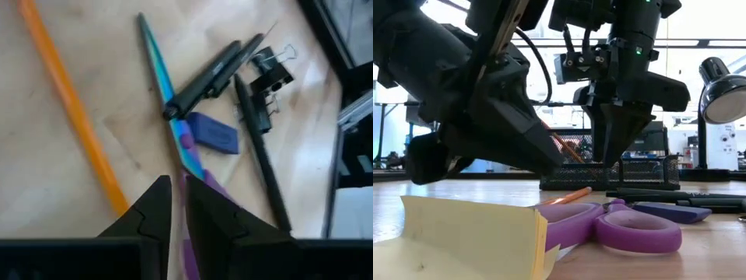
From the fingertips, how would one move along the gripper's axes to arrive at the black clip seen at (270, 65) in centimeters? A rough figure will do. Return JSON. Positive means left and down and forward.
Answer: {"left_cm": -10, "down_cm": -4, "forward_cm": 15}
How far is the orange pencil seen at (72, 108) from my fingertips in centimeters? A rough figure will do. Return JSON.
Answer: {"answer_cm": 6}
